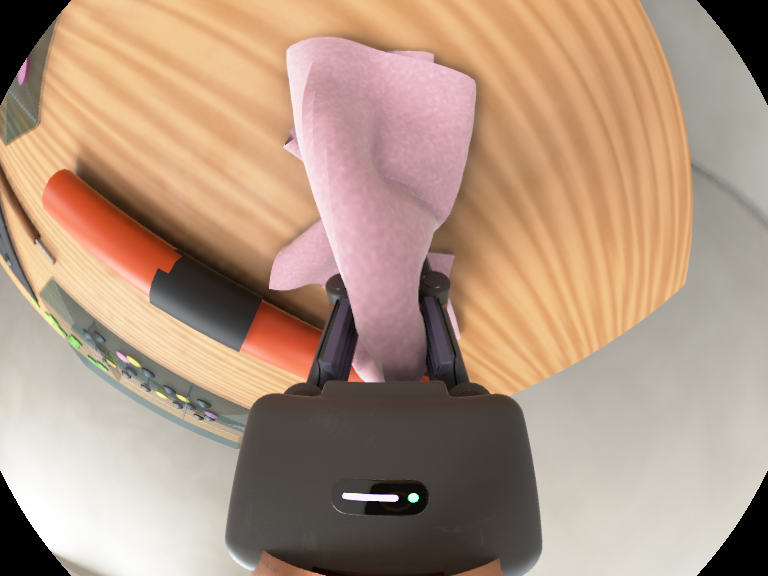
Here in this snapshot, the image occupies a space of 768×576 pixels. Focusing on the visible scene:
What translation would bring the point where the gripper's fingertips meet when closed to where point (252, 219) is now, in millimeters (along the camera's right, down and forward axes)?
(-86, -28, 8)

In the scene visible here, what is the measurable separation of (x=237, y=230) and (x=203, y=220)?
2.9cm

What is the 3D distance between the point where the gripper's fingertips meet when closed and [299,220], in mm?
60

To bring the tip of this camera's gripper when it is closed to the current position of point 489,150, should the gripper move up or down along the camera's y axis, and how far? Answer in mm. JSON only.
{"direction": "up", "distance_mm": 56}

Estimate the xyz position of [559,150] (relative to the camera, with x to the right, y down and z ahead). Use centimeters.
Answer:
(9.9, -7.7, 10.6)

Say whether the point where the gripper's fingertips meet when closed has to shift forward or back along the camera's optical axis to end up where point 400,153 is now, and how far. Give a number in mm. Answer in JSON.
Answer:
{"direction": "back", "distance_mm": 45}

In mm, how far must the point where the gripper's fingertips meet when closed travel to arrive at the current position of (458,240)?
49

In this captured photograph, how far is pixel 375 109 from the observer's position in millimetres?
86

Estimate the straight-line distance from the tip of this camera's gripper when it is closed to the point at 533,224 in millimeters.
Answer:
96

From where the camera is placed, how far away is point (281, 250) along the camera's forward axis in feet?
0.50

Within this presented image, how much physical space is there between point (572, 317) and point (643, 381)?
1.960 feet

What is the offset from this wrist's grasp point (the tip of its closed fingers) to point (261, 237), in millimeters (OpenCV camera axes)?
(-83, -17, 17)

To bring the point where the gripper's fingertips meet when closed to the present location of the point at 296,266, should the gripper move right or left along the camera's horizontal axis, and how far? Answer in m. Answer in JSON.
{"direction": "left", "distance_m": 0.056}

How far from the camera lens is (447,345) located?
3.17 inches

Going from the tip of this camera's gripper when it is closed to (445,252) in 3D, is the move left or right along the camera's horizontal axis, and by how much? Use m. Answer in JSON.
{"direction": "right", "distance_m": 0.036}

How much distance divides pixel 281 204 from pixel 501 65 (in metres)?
0.14

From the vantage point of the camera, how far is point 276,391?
32.7 cm

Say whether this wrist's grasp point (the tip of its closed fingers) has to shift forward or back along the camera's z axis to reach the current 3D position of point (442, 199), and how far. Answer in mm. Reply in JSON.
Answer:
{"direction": "back", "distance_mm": 21}

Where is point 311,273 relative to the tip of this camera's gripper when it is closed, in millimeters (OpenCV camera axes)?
(-49, 6, 24)

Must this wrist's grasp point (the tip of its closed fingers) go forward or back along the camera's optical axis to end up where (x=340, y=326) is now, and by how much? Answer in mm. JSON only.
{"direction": "back", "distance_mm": 47}
